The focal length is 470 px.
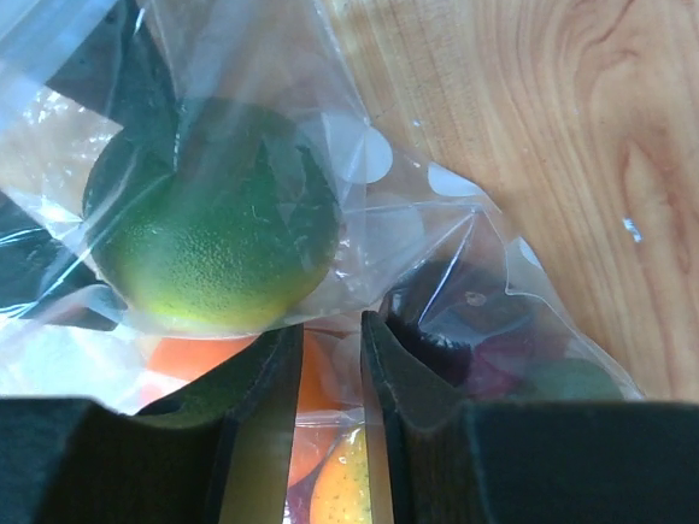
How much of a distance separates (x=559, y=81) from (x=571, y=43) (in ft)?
0.036

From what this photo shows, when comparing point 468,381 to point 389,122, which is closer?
point 468,381

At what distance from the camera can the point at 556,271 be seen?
6.56 inches

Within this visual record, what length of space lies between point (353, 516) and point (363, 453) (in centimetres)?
2.4

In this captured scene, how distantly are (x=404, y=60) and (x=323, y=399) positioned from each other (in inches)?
4.61

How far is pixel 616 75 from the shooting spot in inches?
5.55

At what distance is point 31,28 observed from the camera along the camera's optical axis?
5.65 inches

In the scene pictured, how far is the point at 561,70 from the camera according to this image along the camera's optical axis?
14.5 centimetres

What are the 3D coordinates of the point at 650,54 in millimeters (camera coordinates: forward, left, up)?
(137, -89, 61)

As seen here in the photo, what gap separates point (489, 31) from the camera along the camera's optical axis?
0.146m

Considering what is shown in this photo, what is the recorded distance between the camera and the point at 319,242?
13.3cm

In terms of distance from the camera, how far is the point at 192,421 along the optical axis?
6.4 cm

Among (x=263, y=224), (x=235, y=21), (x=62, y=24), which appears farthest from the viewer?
(x=235, y=21)

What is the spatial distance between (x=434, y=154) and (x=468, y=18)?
44mm

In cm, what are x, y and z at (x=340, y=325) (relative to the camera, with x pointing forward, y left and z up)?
(16.6, 0.3, -2.3)

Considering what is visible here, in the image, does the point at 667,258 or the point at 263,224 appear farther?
the point at 667,258

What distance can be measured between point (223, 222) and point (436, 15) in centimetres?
9.6

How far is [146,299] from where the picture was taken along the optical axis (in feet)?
0.405

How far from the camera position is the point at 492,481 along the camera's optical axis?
0.031 metres

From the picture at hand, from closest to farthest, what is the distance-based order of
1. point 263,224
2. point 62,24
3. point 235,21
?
point 263,224
point 62,24
point 235,21

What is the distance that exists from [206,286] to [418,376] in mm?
59

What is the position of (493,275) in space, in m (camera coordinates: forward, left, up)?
(0.162, -0.050, -0.005)
